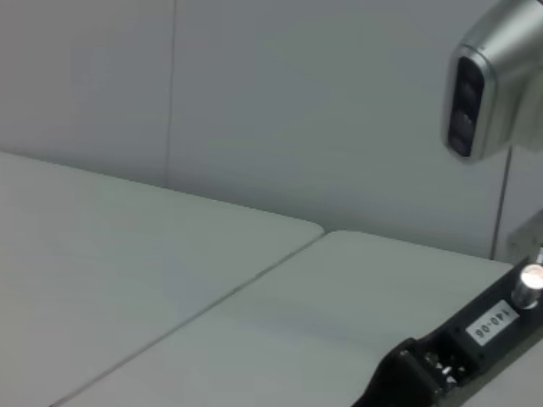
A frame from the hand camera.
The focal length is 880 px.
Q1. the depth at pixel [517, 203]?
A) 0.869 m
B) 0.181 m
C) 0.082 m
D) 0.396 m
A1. A

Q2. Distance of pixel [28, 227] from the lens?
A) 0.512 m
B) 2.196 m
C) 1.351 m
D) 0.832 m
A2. D

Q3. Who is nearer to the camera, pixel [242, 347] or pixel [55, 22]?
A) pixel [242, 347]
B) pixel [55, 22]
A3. A

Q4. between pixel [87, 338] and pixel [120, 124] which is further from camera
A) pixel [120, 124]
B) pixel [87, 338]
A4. A

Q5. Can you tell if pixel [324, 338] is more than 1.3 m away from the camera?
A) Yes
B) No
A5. B

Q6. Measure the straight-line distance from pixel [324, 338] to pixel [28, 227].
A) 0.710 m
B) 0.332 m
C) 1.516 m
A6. B

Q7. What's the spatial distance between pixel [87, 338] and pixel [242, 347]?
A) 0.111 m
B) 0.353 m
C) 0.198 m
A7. A

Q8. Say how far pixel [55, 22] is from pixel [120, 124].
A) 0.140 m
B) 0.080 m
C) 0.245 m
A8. A

